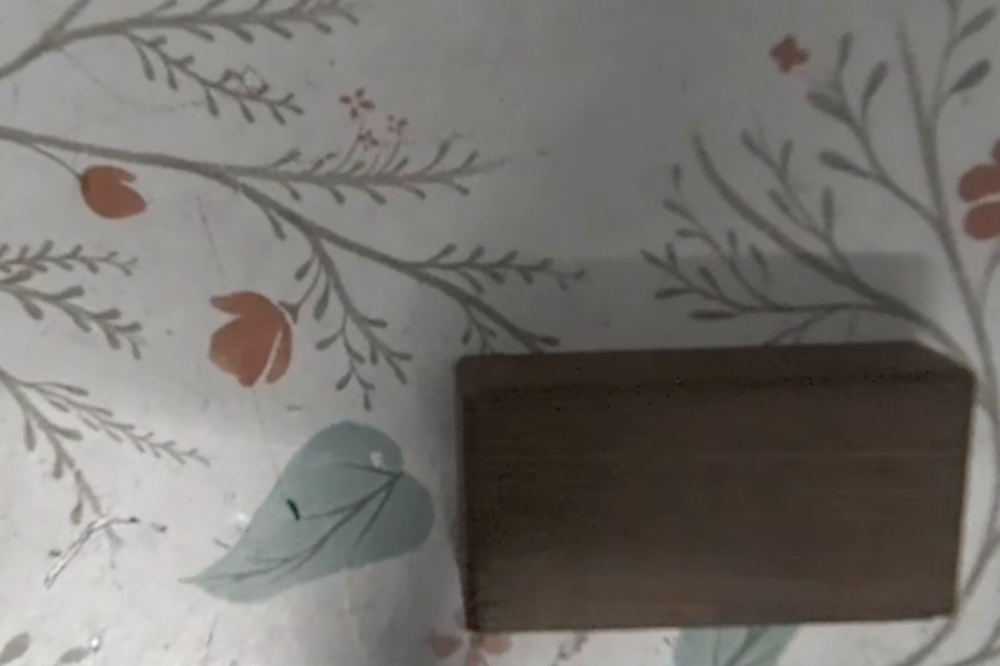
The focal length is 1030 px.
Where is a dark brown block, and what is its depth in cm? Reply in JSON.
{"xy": [676, 488], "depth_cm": 12.1}
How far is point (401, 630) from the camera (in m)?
0.141
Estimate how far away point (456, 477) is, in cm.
13.6
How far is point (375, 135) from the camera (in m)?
0.127
